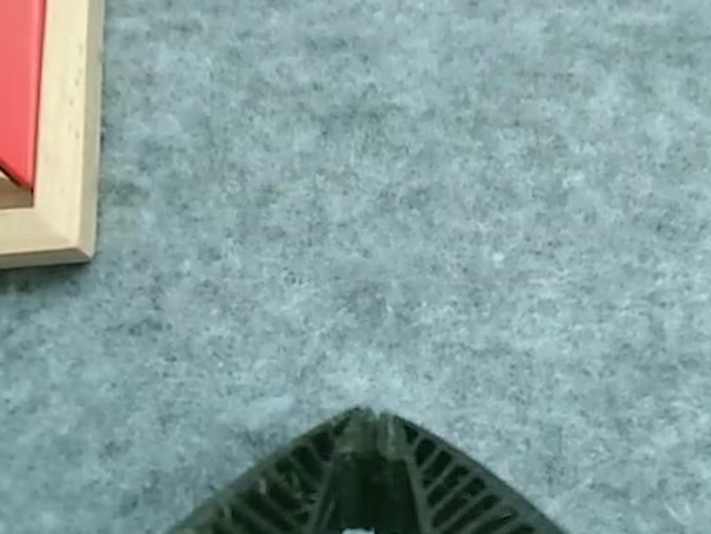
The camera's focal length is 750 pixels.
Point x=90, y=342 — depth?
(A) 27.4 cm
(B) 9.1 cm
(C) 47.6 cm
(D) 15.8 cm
(D)
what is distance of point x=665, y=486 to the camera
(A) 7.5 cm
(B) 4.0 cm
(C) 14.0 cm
(C)
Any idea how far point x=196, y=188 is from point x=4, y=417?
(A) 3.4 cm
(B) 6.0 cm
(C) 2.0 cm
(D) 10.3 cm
(B)
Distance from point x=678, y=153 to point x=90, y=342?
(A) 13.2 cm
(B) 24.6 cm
(A)
